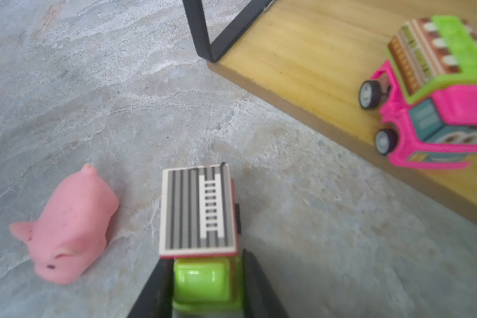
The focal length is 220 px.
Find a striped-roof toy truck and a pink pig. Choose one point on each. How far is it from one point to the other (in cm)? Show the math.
Striped-roof toy truck: pixel (203, 279), depth: about 7.4 cm
Pink pig: pixel (64, 240), depth: about 9.4 cm
Difference across the image: about 5.9 cm
Depth difference = 9.4 - 7.4 = 2.0 cm
Straight-line distance = sqrt(difference across the image^2 + depth difference^2) = sqrt(5.9^2 + 2.0^2) = 6.2 cm
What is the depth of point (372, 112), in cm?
10.9
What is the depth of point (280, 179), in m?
0.113
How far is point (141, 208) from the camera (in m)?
0.119
